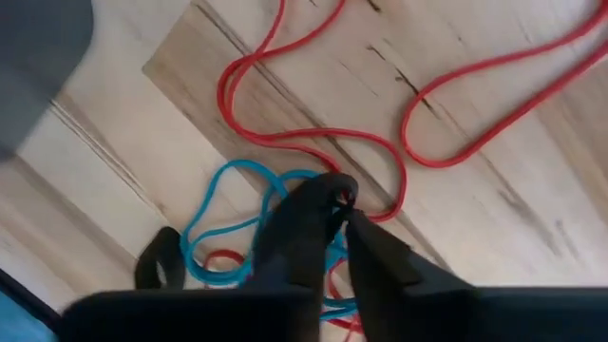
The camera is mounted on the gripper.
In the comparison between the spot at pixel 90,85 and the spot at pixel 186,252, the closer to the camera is the spot at pixel 90,85.
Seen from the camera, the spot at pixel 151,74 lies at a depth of 12 cm.
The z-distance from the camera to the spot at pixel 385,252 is 7 cm.
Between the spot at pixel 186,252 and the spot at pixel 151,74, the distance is 9 cm.
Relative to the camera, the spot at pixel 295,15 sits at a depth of 10 cm.
